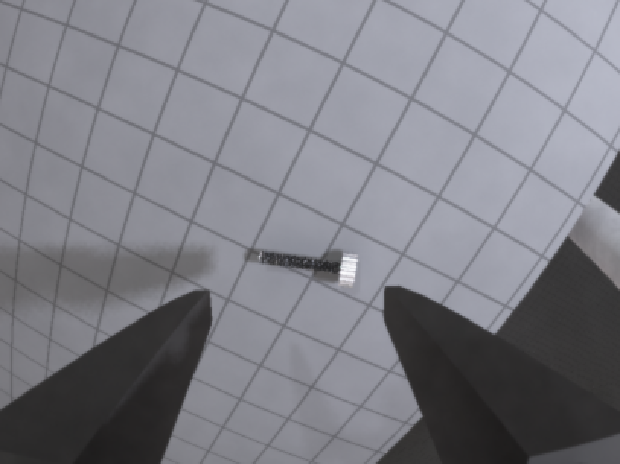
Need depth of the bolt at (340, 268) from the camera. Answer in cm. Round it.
I'd say 29 centimetres.
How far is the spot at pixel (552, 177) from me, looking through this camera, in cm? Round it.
Around 27 centimetres.
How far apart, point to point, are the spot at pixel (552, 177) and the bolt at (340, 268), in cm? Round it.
Around 16 centimetres, point to point.
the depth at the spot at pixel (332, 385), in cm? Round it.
Around 35 centimetres.
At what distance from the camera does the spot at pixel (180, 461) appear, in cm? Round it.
Estimated at 42 centimetres.
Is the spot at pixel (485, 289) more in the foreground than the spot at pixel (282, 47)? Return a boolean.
False
